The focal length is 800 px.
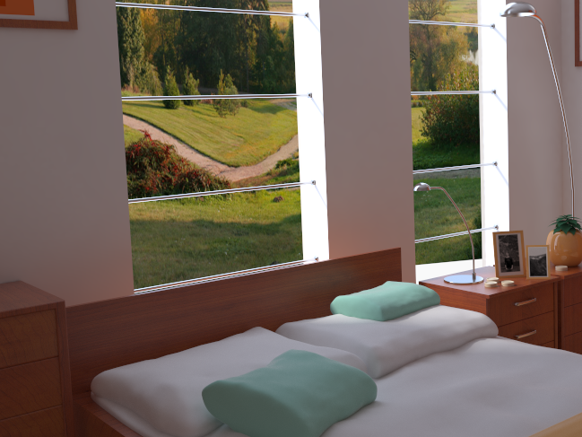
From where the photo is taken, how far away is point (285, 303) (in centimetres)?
299

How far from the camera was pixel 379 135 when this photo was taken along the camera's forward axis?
353cm

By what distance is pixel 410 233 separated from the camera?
3.68 meters

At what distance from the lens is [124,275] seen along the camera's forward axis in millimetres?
2878

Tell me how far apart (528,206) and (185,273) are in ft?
7.65

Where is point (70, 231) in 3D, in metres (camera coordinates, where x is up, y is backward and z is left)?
(-0.04, -2.75, 0.75)

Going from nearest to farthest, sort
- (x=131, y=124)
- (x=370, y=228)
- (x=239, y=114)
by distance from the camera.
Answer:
(x=370, y=228)
(x=131, y=124)
(x=239, y=114)

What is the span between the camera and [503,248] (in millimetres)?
3248

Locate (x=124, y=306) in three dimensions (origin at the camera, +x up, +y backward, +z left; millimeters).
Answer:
(-284, -2616, 538)

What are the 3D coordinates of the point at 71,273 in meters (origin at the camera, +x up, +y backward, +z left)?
(-0.19, -2.77, 0.75)

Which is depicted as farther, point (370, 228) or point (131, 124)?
point (131, 124)

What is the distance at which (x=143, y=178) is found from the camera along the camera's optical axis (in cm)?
515

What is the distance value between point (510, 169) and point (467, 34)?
7.05 feet

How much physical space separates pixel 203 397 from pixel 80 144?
1.09 m

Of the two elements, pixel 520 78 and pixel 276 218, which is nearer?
pixel 520 78

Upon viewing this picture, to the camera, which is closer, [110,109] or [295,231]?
[110,109]

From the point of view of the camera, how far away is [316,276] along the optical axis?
3.06 meters

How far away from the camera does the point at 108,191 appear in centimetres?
282

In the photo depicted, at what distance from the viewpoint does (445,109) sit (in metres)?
5.92

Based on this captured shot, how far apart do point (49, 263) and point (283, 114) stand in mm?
3058

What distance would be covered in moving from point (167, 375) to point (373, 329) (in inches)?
28.4

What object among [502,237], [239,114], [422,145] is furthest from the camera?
[422,145]

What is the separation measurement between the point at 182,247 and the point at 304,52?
7.44 feet
